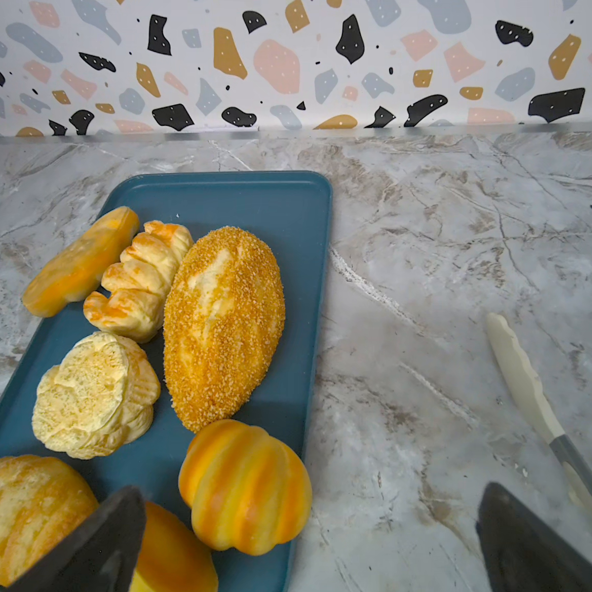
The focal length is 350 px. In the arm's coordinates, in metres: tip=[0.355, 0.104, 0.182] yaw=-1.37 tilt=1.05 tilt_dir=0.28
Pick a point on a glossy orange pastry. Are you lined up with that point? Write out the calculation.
Glossy orange pastry: at (67, 279)
Where the gripper would land if lowered vertically: (341, 528)
Error right in the picture ≈ -0.235 m
Error up in the picture ≈ 0.181 m
Picture right, in the arm's axes = (cos(yaw), sin(yaw)) = (cos(-1.37), sin(-1.37)) = (0.199, -0.980)
Picture up, in the arm's axes = (-sin(yaw), cos(yaw)) = (0.980, 0.199)
Move = error right × picture right + error up × picture up = -0.235 × (0.199, -0.980) + 0.181 × (0.980, 0.199) = (0.131, 0.266) m
New position = tip + move = (0.355, 0.104) + (0.131, 0.266) = (0.486, 0.370) m
Distance to move = √(0.131² + 0.266²) = 0.297 m
Lined up (within 0.02 m)? 0.297 ≥ 0.02, so no
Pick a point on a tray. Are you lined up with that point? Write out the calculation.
Tray: at (279, 204)
Where the gripper would land if lowered vertically: (341, 528)
Error right in the picture ≈ -0.052 m
Error up in the picture ≈ 0.289 m
Picture right, in the arm's axes = (cos(yaw), sin(yaw)) = (cos(-1.37), sin(-1.37)) = (0.199, -0.980)
Picture up, in the arm's axes = (-sin(yaw), cos(yaw)) = (0.980, 0.199)
Move = error right × picture right + error up × picture up = -0.052 × (0.199, -0.980) + 0.289 × (0.980, 0.199) = (0.273, 0.108) m
New position = tip + move = (0.355, 0.104) + (0.273, 0.108) = (0.628, 0.212) m
Distance to move = √(0.273² + 0.108²) = 0.294 m
Lined up (within 0.02 m)? 0.294 ≥ 0.02, so no
